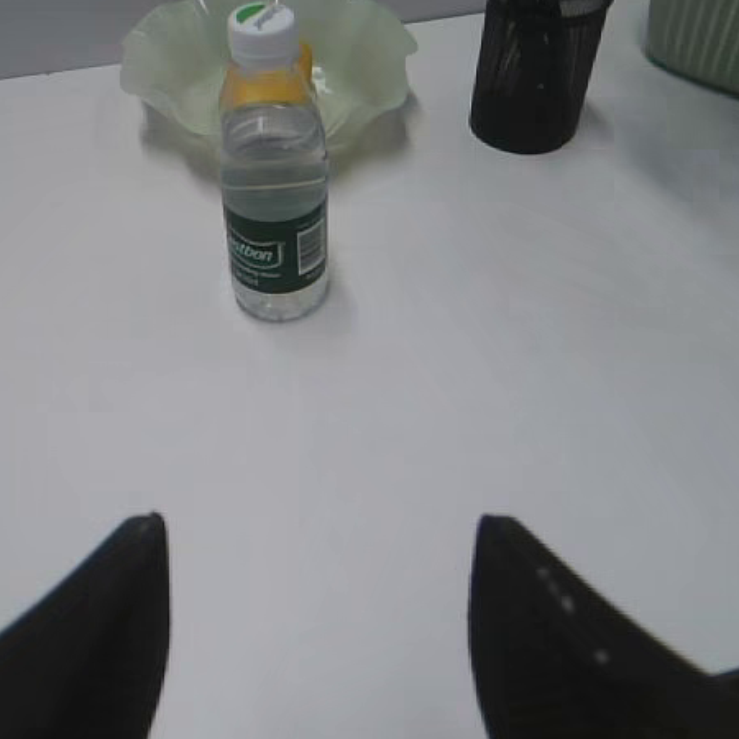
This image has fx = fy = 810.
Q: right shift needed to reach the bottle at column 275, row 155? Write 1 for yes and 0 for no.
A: 0
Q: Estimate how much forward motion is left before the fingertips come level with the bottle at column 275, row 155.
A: 0.305 m along the approach axis.
